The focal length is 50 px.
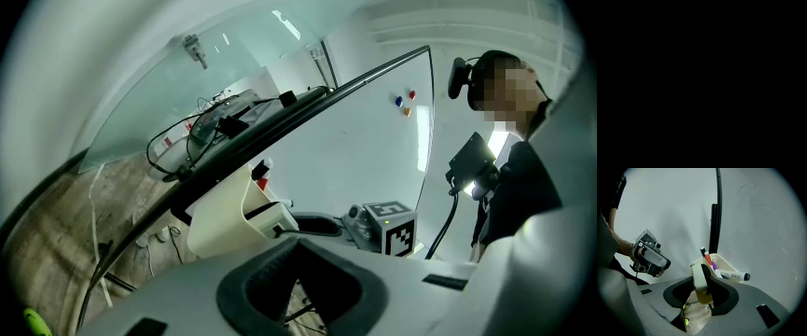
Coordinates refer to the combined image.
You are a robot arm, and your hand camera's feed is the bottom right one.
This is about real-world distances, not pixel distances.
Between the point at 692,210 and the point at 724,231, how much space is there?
55.9cm

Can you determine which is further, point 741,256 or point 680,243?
point 680,243

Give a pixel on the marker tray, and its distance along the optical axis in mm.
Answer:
(726, 264), 131 mm

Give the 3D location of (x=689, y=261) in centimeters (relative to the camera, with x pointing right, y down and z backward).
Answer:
(-18.4, 14.7, -73.5)

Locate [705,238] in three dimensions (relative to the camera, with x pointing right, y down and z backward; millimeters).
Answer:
(51, -183, -682)

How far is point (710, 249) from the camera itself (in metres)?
0.190

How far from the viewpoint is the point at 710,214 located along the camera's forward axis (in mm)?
557

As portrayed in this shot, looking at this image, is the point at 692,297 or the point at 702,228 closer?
the point at 702,228

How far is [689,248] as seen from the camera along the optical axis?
645 mm

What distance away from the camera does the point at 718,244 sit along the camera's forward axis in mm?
160

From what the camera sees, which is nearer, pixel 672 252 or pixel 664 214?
pixel 664 214

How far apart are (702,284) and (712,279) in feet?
0.069

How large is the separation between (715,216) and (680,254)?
61.5 centimetres

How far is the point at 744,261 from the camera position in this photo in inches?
3.20

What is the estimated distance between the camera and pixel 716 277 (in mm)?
94

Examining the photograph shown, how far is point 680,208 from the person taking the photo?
0.409m

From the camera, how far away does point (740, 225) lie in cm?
7.7

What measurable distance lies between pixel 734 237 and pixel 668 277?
1.001 metres
